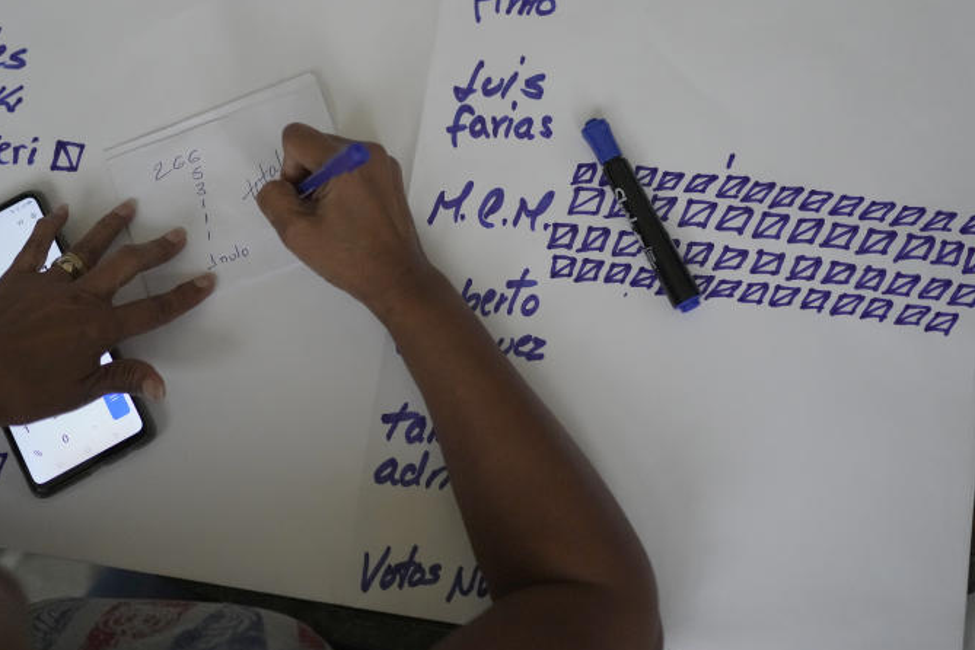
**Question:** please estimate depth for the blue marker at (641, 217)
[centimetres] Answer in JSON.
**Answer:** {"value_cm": 59.4}

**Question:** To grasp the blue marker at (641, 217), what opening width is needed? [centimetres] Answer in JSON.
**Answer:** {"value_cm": 1.5}

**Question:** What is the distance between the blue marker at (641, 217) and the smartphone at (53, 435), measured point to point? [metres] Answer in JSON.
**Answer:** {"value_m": 0.356}

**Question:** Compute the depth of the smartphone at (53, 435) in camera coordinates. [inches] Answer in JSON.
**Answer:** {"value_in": 23.4}

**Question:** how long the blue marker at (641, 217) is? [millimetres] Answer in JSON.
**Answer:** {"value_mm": 121}

